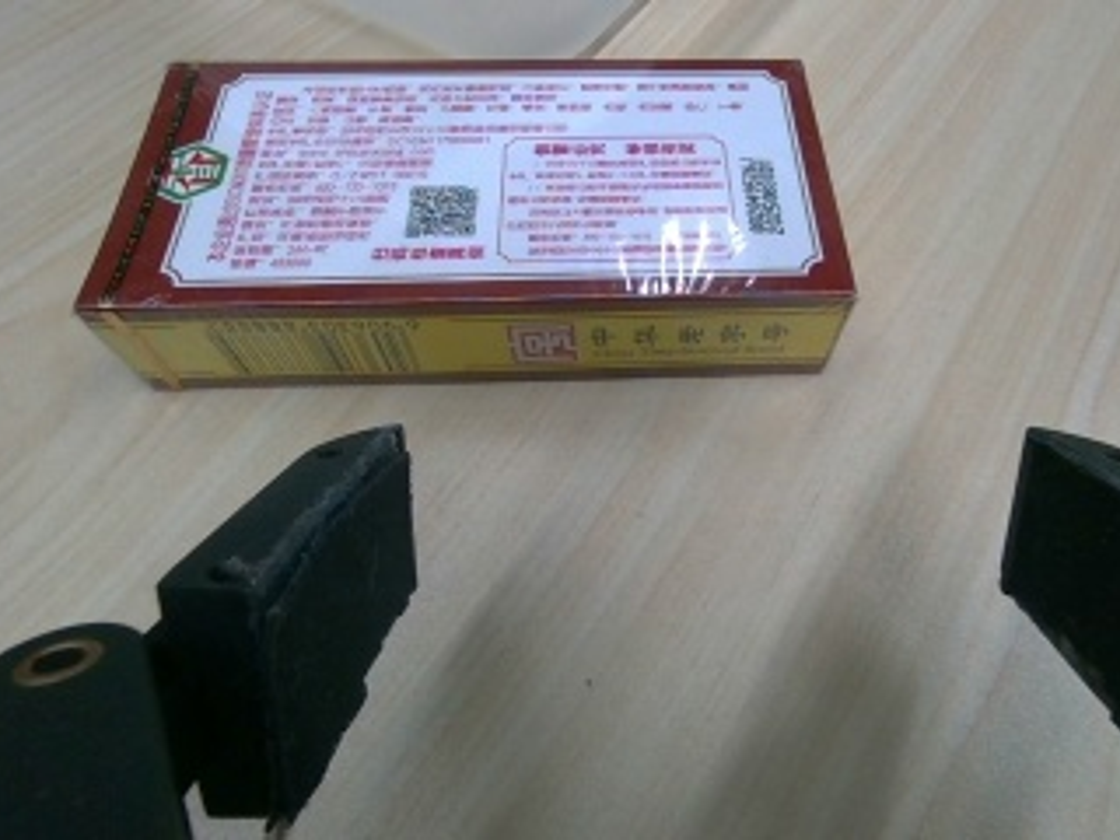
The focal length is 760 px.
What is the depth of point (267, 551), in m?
0.06
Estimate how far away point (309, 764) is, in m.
0.07
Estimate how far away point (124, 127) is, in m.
0.17
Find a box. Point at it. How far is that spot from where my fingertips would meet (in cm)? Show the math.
Where the fingertips would meet: at (712, 463), depth: about 11.2 cm
Box: at (477, 218), depth: about 12.4 cm
Ahead = object depth - fingertip depth = 12.4 - 11.2 = 1.2 cm
Right of the fingertips: about -3.7 cm
Down from the fingertips: about -3.9 cm
Total distance = sqrt(ahead^2 + right^2 + down^2) = sqrt(1.2^2 + (-3.7)^2 + (-3.9)^2) = 5.5 cm
